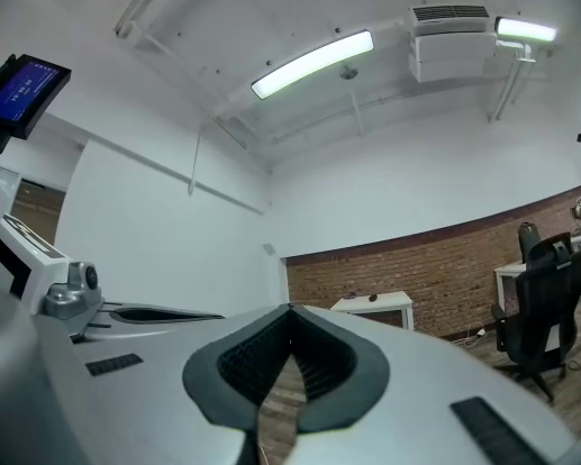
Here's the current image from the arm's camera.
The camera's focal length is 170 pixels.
(1) How far does the camera sit from point 197,85?
Solution: 5.2 ft
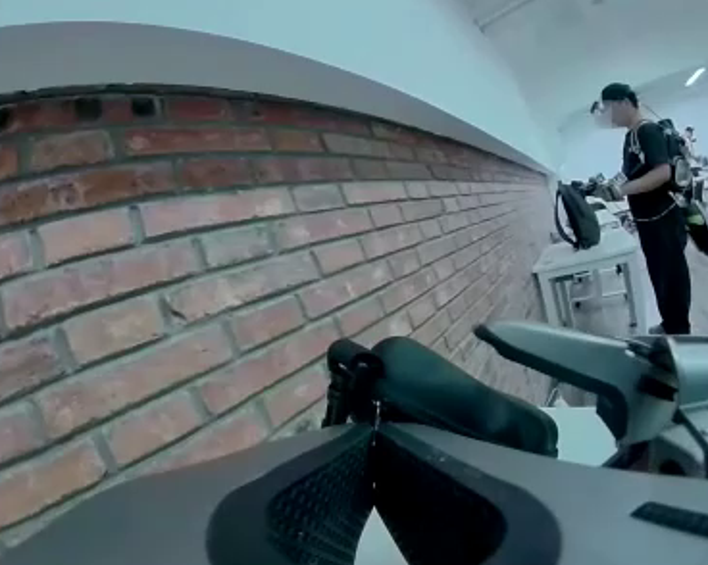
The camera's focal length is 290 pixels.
(2) How far does the camera sit from point 168,331?
Solution: 1.0 ft
